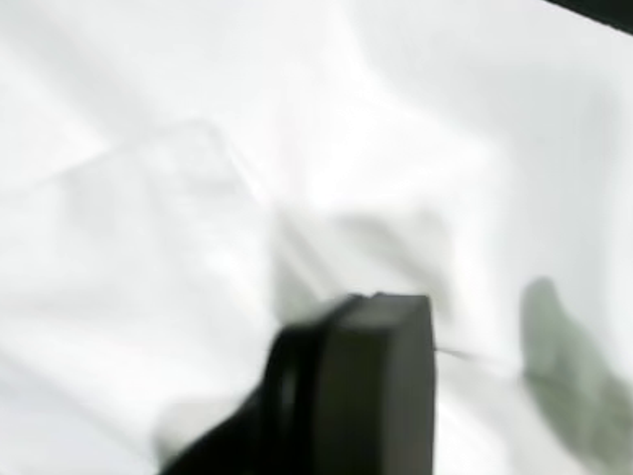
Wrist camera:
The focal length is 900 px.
What's the depth of the surface at (451, 46) in this frame? In cm, please. Roughly is fine.
Answer:
26
Estimate depth: the surface at (101, 294). In cm, please. Roughly is fine.
Answer:
23
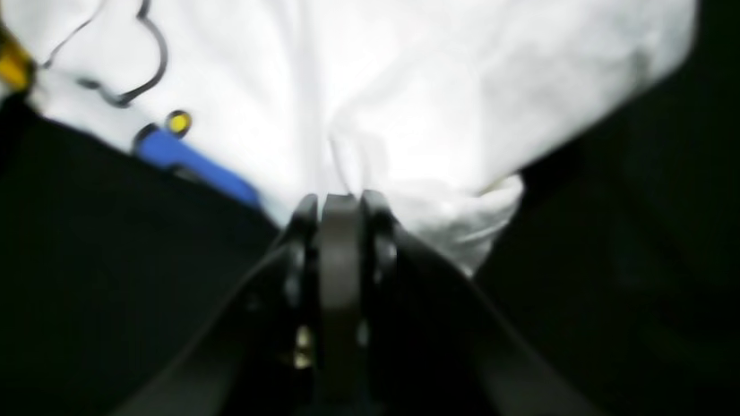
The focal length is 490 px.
What's the depth of the surface at (262, 165) in this frame? In cm, please. Roughly is fine.
Answer:
17
Estimate depth: the surface at (697, 77). In cm, please. Roughly is fine.
Answer:
19
